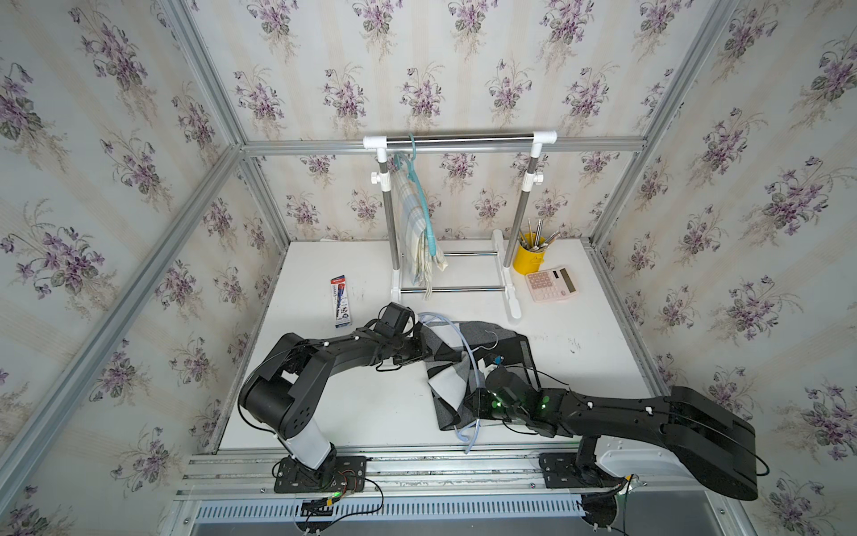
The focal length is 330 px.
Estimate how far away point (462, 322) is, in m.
0.993
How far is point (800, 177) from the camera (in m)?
0.616
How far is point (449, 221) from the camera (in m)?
1.211
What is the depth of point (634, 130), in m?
0.965
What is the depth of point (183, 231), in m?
0.709
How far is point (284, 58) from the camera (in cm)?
80.9
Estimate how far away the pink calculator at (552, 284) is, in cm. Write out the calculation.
Edges: (530, 288), (573, 280)
Actual size ≈ 14.2 cm
Size in the image = √((573 − 530)² + (288 − 280)²) = 44 px
Distance from the camera = focal length × actual size / size in the image = 330 × 14.2 / 44 = 106.5 cm
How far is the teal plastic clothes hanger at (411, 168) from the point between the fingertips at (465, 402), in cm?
60.2
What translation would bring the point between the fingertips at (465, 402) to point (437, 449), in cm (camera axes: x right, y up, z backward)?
-7.1, -10.5, 2.5
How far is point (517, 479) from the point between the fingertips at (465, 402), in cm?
19.7
